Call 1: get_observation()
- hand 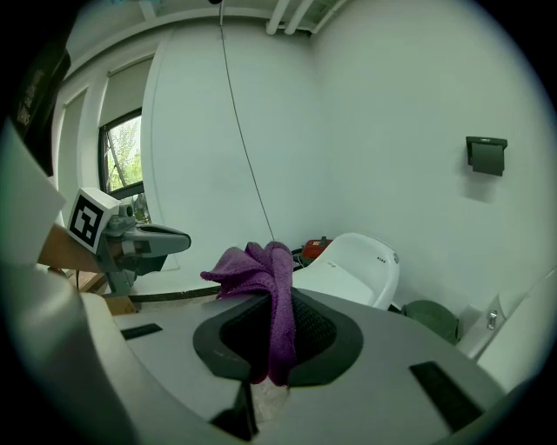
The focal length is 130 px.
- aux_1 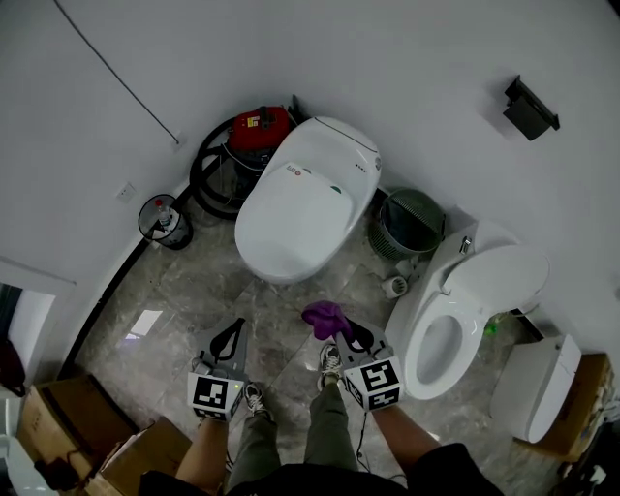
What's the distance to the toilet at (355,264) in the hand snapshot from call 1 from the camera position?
about 59 centimetres

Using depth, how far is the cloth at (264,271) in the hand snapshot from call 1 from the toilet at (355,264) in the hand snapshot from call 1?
about 64 centimetres

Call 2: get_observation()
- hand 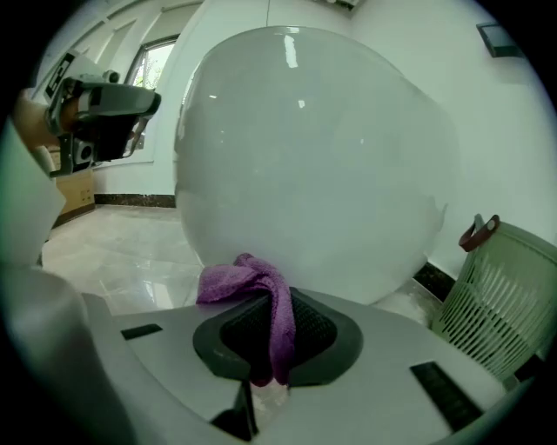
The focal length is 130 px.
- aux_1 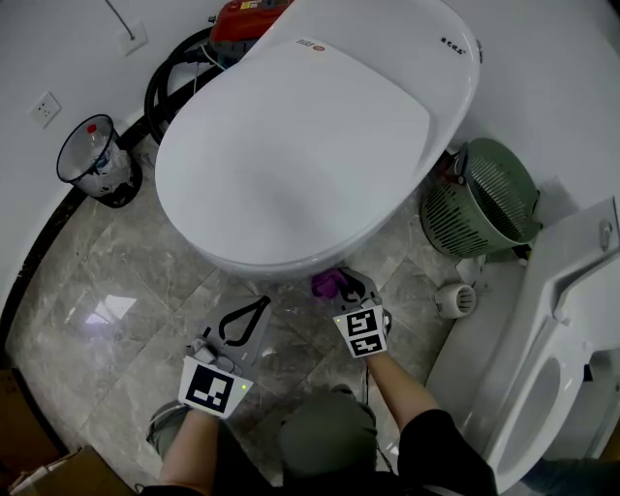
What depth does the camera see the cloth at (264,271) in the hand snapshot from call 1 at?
about 11 centimetres

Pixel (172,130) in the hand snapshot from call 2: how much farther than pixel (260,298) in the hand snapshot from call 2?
about 55 centimetres

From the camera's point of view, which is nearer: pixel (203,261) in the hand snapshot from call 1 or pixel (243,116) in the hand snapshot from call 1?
pixel (243,116) in the hand snapshot from call 1

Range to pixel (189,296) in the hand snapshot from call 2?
about 24 centimetres

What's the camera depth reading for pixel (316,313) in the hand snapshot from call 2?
about 7 centimetres

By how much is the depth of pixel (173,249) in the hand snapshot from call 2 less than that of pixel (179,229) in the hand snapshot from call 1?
48 centimetres

